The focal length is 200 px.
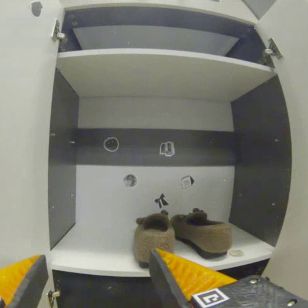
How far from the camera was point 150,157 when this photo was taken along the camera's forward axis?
573 millimetres

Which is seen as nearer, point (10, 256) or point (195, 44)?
point (10, 256)

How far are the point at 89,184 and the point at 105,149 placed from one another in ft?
0.412

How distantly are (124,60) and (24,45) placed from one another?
213 millimetres

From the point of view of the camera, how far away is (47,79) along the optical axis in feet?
0.937

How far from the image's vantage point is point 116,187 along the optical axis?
55.5 cm

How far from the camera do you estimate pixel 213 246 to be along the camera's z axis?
13.99 inches

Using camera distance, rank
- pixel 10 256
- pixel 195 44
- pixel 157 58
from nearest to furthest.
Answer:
pixel 10 256 < pixel 157 58 < pixel 195 44

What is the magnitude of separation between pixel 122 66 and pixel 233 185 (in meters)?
0.500

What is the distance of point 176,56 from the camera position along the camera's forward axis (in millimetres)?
349

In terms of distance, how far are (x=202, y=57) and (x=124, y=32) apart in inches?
10.38

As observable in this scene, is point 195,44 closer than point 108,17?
No

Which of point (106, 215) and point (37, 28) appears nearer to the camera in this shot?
point (37, 28)

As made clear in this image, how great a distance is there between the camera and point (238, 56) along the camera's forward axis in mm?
522

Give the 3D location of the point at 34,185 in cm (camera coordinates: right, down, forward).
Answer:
(-17.8, 5.5, 25.9)

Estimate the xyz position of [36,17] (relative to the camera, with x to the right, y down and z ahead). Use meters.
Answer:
(-0.161, -0.253, 0.204)

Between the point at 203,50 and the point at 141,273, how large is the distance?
2.304 ft

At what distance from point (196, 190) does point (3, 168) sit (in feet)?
1.692

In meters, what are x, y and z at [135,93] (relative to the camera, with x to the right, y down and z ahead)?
(-0.046, -0.196, 0.552)

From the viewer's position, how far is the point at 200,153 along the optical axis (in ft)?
1.948

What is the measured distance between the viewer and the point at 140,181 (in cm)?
56.4

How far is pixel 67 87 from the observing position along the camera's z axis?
0.443 metres

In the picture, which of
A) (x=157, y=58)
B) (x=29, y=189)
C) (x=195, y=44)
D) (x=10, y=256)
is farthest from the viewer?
(x=195, y=44)
